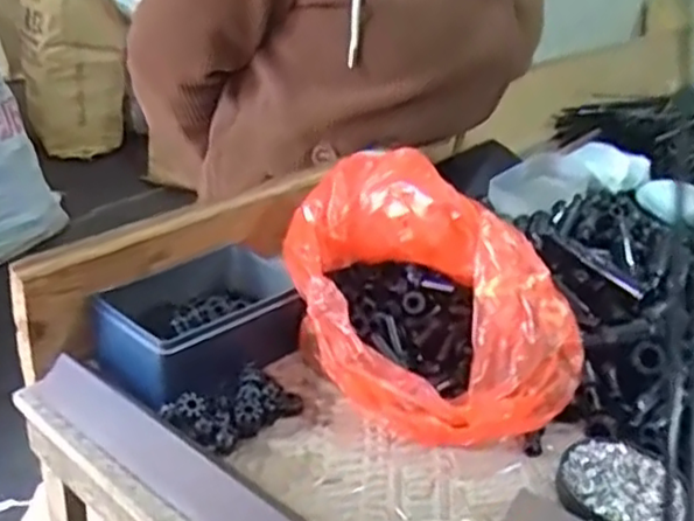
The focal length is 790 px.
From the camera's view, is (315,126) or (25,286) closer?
(25,286)

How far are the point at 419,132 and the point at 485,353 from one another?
327 mm

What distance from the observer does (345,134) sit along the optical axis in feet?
2.681

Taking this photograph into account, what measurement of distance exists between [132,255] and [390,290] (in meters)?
0.216

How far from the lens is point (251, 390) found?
563 mm

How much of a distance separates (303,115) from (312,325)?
270mm

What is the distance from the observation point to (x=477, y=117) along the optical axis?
2.861ft

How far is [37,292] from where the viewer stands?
0.562 metres

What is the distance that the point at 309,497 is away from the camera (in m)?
0.514

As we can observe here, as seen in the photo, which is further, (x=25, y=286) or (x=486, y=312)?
(x=486, y=312)

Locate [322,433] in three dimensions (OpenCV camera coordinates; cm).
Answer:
(-1.8, 12.5, 57.0)

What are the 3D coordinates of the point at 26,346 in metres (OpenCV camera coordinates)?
(-0.246, 0.066, 0.597)

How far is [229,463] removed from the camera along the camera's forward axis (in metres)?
0.528

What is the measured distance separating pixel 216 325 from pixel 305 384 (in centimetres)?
9.1

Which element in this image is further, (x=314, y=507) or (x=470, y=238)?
(x=470, y=238)

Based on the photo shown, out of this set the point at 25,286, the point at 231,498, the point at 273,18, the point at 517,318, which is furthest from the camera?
the point at 273,18

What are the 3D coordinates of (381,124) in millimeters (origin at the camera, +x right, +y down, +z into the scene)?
(36, -142, 824)

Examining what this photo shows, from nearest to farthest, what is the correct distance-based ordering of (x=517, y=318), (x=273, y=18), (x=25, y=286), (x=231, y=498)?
(x=231, y=498), (x=25, y=286), (x=517, y=318), (x=273, y=18)

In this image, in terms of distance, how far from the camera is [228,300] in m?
0.680

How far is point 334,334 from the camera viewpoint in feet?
1.893

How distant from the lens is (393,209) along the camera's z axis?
0.648m

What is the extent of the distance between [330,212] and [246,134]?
7.96 inches

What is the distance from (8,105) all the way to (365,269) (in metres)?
2.028
